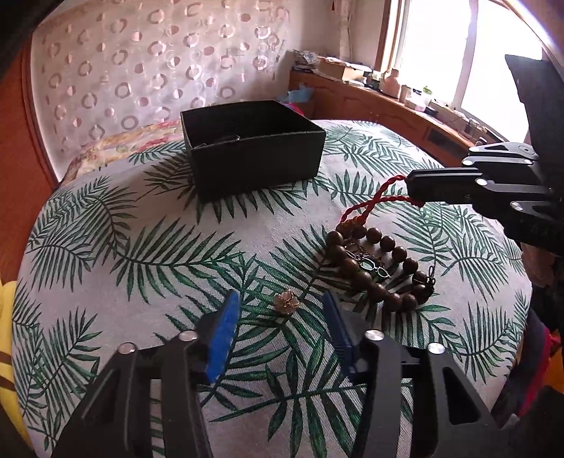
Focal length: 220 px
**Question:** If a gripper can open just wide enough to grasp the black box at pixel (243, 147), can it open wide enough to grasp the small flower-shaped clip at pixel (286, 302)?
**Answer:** Yes

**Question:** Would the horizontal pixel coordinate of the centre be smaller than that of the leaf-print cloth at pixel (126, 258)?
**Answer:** No

